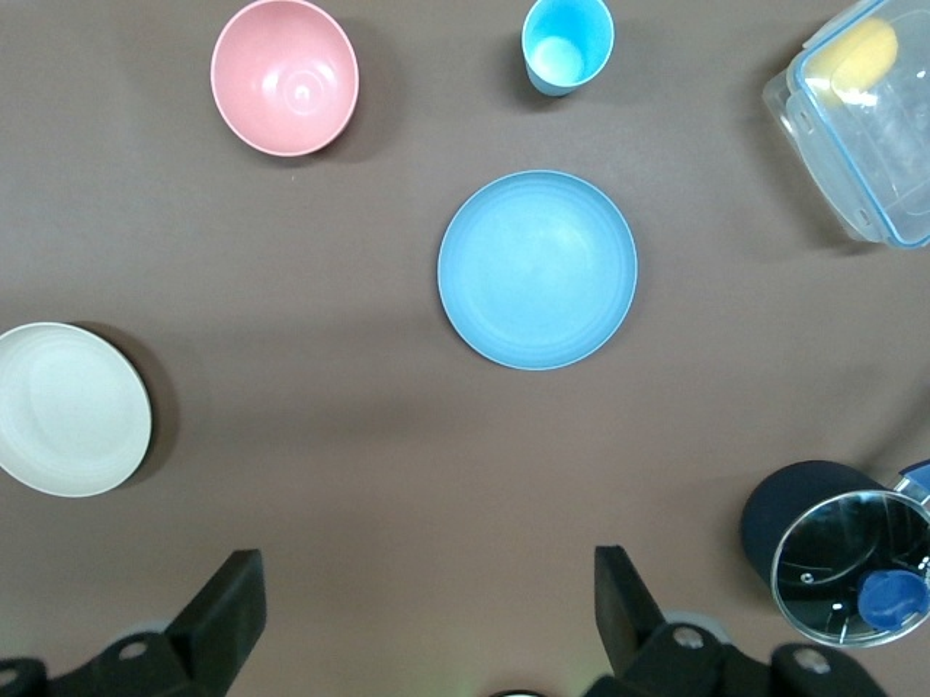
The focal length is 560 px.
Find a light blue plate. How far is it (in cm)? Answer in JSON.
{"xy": [538, 267], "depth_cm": 58.7}
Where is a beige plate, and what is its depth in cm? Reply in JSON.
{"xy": [58, 410], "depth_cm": 61.8}
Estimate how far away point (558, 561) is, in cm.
65.1
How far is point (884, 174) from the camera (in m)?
0.495
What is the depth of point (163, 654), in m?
0.103
